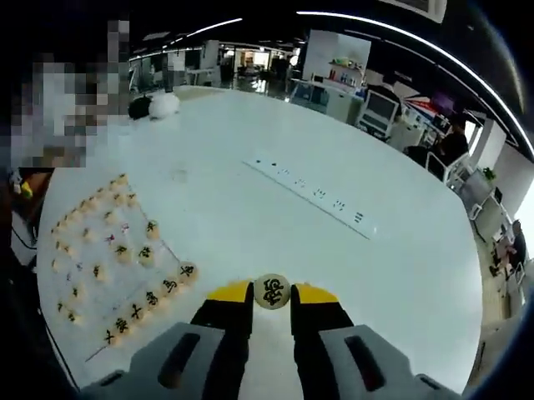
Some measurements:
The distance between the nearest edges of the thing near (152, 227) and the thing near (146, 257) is 0.02 meters.
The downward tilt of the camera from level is 44°.
